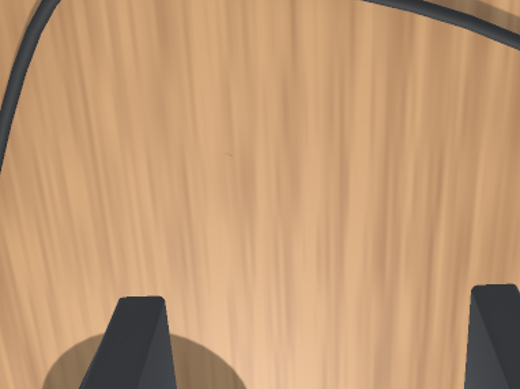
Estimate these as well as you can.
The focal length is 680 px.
how far sideways is point <174, 189> from the tool tip
50 millimeters left
Distance from the jaw tips to point <174, 189> along the approach axis?
119 millimeters
how much left or right till im lined up with point <78, 290>
91 millimeters left
Report the depth value at point <78, 290>.
262 millimeters
